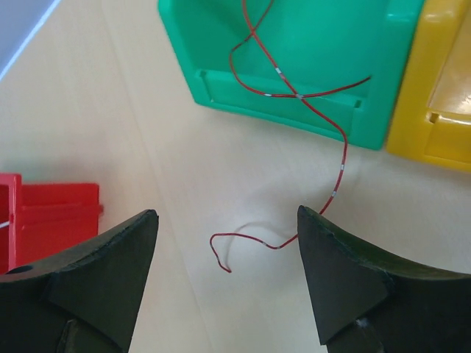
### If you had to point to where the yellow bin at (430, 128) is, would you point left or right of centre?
right

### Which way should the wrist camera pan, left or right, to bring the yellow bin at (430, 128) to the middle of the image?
right

